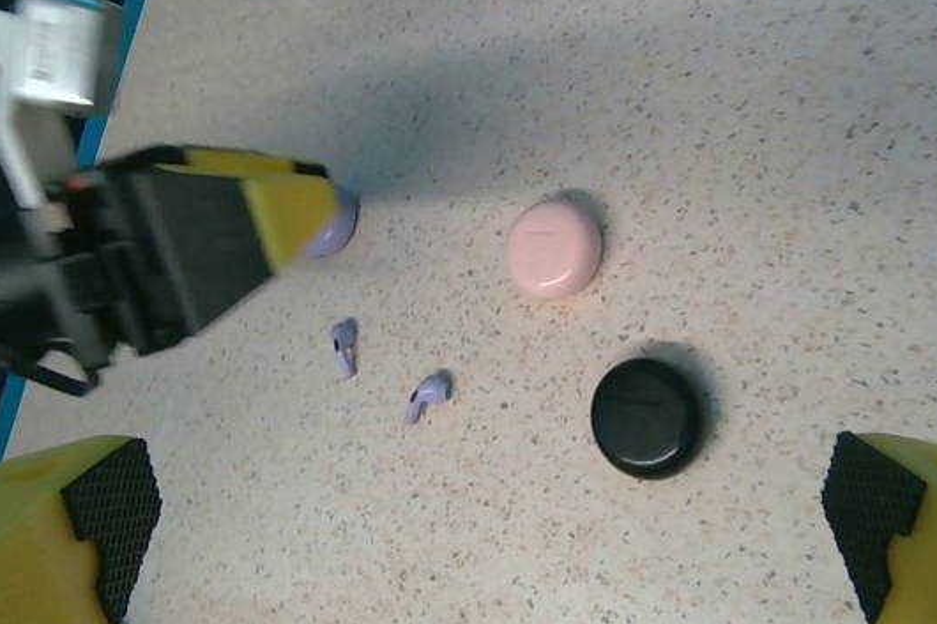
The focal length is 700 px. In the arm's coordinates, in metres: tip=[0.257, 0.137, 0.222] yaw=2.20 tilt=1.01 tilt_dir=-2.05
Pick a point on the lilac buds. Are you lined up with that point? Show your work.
Lilac buds: at (426, 395)
Going straight down, the gripper lands at: (825, 487)
Offset right in the picture ≈ -0.180 m
Offset up in the picture ≈ 0.048 m
Picture right, in the arm's axes = (cos(yaw), sin(yaw)) = (cos(2.20), sin(2.20)) = (-0.589, 0.808)
Picture up, in the arm's axes = (-sin(yaw), cos(yaw)) = (-0.808, -0.589)
Move = offset right × picture right + offset up × picture up = -0.180 × (-0.589, 0.808) + 0.048 × (-0.808, -0.589) = (0.067, -0.174) m
Goal = tip + move = (0.257, 0.137) + (0.067, -0.174) = (0.324, -0.037) m
Length of the move = √(0.067² + (-0.174)²) = 0.186 m
Lined up (within 0.02 m)? 0.186 ≥ 0.02, so no
